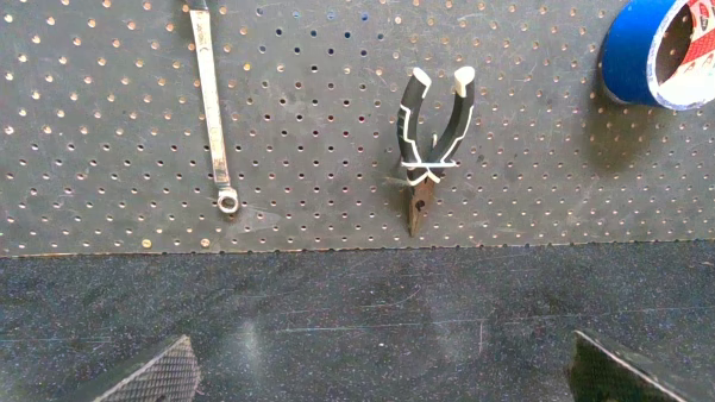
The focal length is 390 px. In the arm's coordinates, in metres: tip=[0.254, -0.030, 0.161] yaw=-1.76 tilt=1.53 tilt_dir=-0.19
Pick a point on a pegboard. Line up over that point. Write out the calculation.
Pegboard: pixel (311, 178)
Where the gripper would land: below the image
Offset right in the image ≈ -0.068 m
Offset up in the image ≈ 0.247 m
Image right, in the arm's axes = (cos(yaw), sin(yaw)) = (cos(-1.76), sin(-1.76)) = (-0.188, -0.982)
Image up, in the arm's axes = (-sin(yaw), cos(yaw)) = (0.982, -0.188)
Move = offset right × image right + offset up × image up = -0.068 × (-0.188, -0.982) + 0.247 × (0.982, -0.188) = (0.255, 0.020) m
New position = tip + move = (0.254, -0.030) + (0.255, 0.020) = (0.509, -0.010) m
Distance to move = √(0.255² + 0.020²) = 0.256 m
Lined up before moving (within 0.02 m)? 0.256 ≥ 0.02, so no
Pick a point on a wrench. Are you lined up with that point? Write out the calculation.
Wrench: pixel (212, 108)
Where the gripper would land: below the image
Offset right in the image ≈ -0.142 m
Offset up in the image ≈ 0.228 m
Image right, in the arm's axes = (cos(yaw), sin(yaw)) = (cos(-1.76), sin(-1.76)) = (-0.188, -0.982)
Image up, in the arm's axes = (-sin(yaw), cos(yaw)) = (0.982, -0.188)
Move = offset right × image right + offset up × image up = -0.142 × (-0.188, -0.982) + 0.228 × (0.982, -0.188) = (0.251, 0.097) m
New position = tip + move = (0.254, -0.030) + (0.251, 0.097) = (0.505, 0.067) m
Distance to move = √(0.251² + 0.097²) = 0.269 m
Lined up (within 0.02 m)? 0.269 ≥ 0.02, so no
